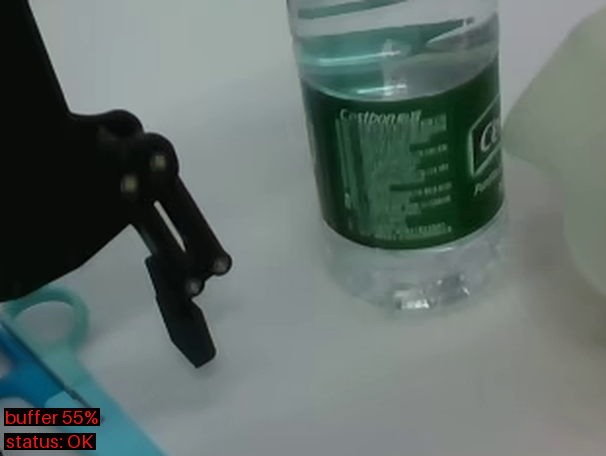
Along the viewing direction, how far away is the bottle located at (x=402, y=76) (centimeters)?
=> 33.0 cm
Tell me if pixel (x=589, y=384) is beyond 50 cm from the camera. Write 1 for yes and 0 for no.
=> 0
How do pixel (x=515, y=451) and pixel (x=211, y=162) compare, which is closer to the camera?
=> Pixel (x=515, y=451)
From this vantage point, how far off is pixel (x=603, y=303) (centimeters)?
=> 37.7 cm
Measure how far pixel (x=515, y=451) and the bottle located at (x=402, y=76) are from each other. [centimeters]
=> 10.7 cm
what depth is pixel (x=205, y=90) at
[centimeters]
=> 52.0 cm
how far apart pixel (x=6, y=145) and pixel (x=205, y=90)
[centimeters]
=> 24.5 cm
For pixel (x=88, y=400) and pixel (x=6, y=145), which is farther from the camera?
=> Pixel (x=88, y=400)
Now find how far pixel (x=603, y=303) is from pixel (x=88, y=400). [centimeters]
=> 16.1 cm
